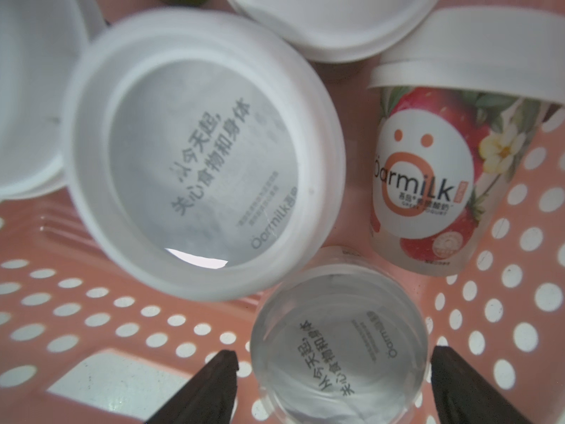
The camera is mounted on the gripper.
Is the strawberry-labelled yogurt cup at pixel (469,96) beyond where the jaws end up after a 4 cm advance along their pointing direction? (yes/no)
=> no
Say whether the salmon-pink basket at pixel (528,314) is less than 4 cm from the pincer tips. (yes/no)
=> no
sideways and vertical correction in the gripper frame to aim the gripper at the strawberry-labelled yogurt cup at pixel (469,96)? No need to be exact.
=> right: 2 in, up: 3 in
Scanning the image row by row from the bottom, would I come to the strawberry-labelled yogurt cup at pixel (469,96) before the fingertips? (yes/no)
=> no
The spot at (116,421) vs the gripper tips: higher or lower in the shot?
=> lower
